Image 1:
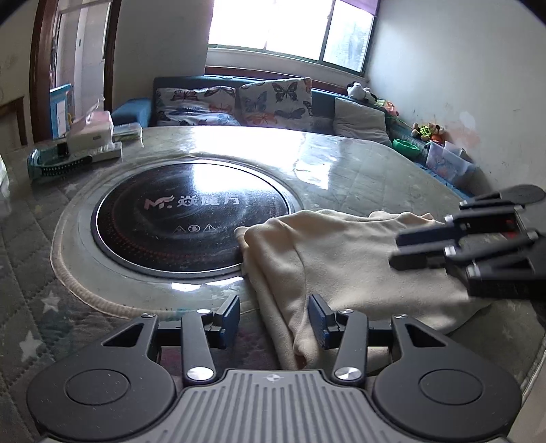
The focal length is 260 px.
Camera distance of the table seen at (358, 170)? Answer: roughly 44.5 cm
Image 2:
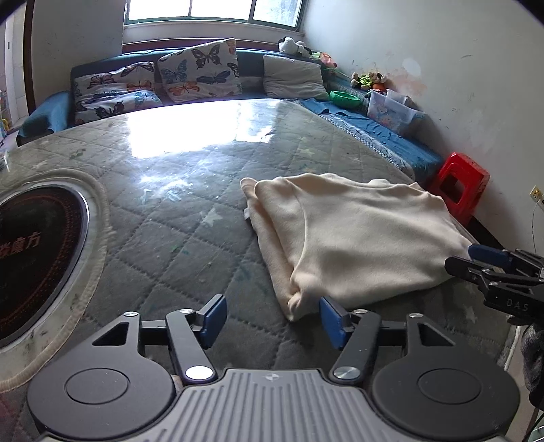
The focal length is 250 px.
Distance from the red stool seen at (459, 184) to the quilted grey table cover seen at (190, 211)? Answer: roughly 171.8 cm
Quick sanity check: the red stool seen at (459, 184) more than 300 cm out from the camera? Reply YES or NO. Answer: NO
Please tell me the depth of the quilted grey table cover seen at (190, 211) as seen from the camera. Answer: roughly 22.0 cm
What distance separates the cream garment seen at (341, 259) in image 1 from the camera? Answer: roughly 19.9 cm
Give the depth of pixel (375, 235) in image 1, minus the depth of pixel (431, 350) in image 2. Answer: 16.7 cm
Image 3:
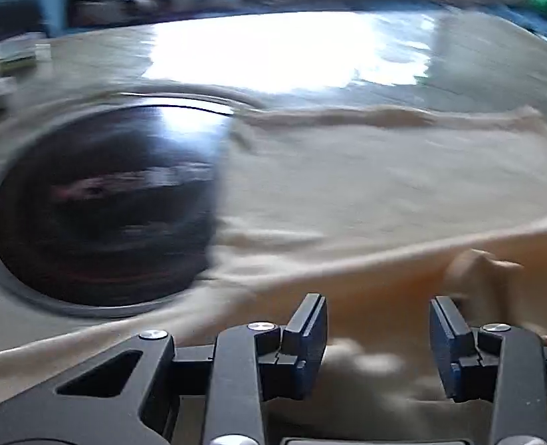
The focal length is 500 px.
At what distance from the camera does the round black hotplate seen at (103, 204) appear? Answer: roughly 30.6 cm
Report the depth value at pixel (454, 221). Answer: roughly 29.6 cm
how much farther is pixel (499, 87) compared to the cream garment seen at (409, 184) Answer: roughly 14.6 cm
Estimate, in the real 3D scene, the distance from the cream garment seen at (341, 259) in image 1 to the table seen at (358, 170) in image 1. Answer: roughly 30.6 cm
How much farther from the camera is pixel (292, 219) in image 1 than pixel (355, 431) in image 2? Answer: 17.1 cm
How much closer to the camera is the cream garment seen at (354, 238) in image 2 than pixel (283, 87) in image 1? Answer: 151.8 cm
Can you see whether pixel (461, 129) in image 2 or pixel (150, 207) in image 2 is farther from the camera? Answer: pixel (461, 129) in image 2
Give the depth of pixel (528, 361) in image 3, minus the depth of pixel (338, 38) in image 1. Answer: -215.6 cm
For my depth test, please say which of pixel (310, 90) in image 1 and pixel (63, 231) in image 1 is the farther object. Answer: pixel (310, 90) in image 1
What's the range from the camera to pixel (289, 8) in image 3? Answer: roughly 172.6 cm
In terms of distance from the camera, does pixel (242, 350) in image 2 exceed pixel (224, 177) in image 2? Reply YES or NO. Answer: NO
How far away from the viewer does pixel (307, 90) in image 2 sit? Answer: roughly 183.8 cm
